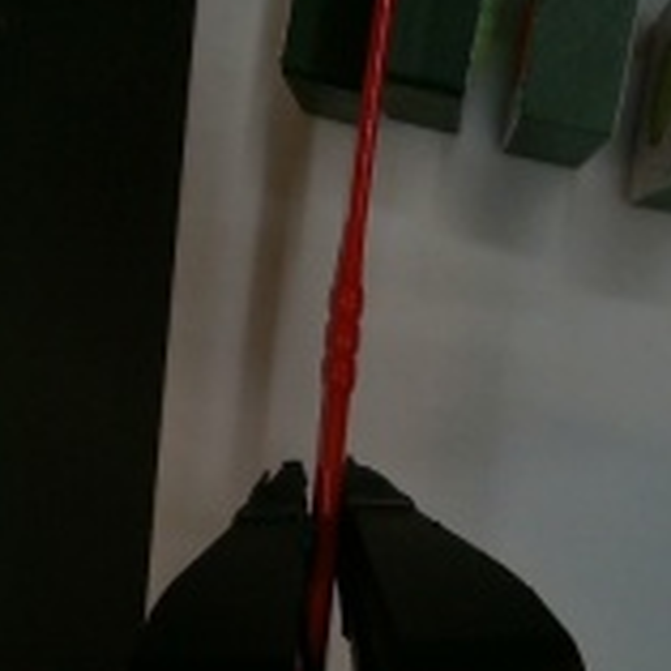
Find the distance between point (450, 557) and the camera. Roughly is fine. around 9 cm
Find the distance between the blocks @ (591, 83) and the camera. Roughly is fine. around 15 cm
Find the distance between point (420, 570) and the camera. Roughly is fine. around 9 cm
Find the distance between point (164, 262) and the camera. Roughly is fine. around 20 cm
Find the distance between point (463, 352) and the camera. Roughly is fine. around 19 cm
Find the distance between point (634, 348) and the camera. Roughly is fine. around 18 cm
